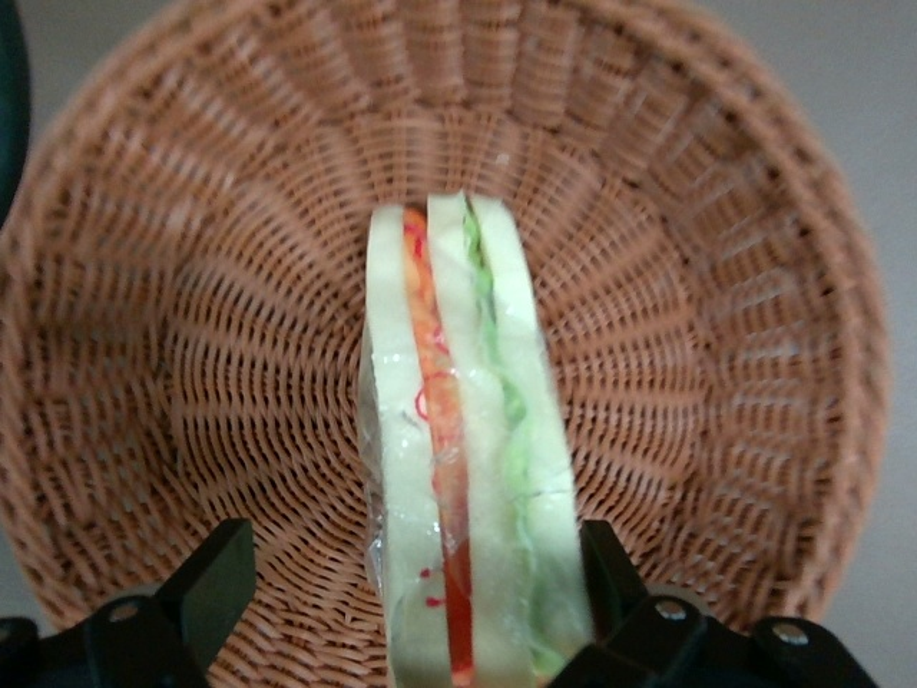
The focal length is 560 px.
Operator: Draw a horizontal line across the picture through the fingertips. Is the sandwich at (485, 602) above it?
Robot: nope
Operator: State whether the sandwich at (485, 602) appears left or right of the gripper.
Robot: right
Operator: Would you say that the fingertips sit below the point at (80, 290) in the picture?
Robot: yep
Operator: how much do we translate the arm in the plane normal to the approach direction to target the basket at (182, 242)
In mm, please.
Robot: left 96 millimeters, up 85 millimeters
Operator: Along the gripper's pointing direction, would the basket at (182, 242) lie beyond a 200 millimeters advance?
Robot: nope
